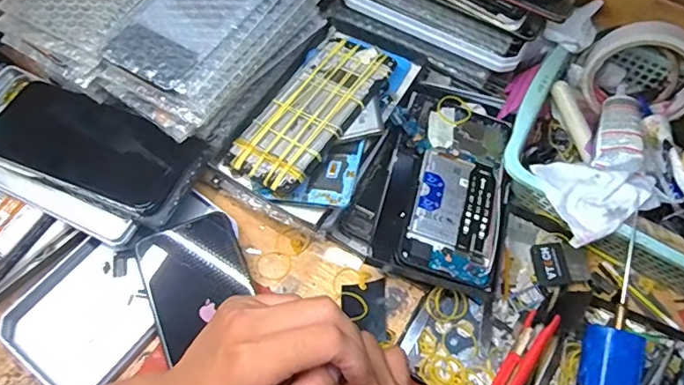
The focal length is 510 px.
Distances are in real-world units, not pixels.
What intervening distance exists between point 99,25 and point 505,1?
0.320 metres

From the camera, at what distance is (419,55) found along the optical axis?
0.471 meters

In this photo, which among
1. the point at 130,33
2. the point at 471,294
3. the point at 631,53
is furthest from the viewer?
the point at 631,53

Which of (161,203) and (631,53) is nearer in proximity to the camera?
(161,203)

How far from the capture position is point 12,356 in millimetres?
381

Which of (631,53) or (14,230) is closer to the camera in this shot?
(14,230)

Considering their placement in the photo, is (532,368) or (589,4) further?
(589,4)

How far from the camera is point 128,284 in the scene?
0.421 meters

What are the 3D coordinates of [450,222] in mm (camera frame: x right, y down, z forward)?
(87, 23, 403)

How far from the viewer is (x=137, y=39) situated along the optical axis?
0.373 m

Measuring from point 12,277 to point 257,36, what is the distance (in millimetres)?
265

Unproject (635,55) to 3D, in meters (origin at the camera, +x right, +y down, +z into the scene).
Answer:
(0.270, -0.126, 0.460)

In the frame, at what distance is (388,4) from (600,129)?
8.49 inches

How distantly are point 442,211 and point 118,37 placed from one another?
28.2cm

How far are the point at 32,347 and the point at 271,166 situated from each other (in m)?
0.224

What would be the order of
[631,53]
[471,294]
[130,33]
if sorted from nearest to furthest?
1. [130,33]
2. [471,294]
3. [631,53]

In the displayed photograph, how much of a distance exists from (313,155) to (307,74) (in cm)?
8.9

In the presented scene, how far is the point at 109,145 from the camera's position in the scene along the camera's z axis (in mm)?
466

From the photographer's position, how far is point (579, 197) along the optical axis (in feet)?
1.251

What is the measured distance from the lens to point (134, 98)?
15.28 inches

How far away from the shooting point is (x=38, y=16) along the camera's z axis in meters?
0.378

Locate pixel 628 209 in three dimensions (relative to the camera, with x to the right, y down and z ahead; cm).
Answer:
(21.2, 1.2, 37.4)

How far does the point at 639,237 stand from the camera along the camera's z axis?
37.6 centimetres
